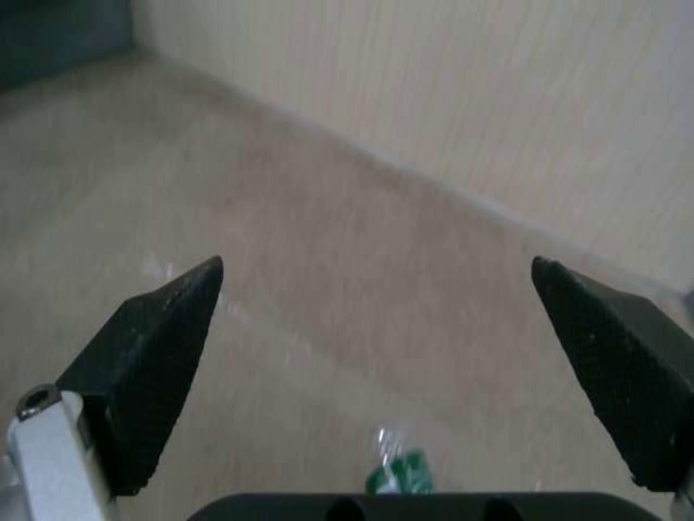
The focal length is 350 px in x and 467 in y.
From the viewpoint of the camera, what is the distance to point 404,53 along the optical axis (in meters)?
0.587

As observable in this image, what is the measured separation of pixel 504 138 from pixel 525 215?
0.339 ft

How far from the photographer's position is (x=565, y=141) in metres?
0.555

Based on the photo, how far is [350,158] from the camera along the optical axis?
0.670 metres

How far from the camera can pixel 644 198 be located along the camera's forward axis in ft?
1.783

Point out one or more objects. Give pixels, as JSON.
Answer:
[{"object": "small green bottle", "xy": [400, 473]}]

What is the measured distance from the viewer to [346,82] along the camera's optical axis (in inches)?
24.36

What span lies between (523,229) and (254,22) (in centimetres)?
54.8

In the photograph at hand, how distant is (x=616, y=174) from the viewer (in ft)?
1.793

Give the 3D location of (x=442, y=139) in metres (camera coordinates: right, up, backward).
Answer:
(0.161, 0.157, -0.599)

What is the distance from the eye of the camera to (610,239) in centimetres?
56.6

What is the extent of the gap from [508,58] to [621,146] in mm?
199

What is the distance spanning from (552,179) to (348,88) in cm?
35.8

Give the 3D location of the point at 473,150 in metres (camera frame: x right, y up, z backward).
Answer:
(0.211, 0.140, -0.591)

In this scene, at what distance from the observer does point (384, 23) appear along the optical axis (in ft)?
1.918
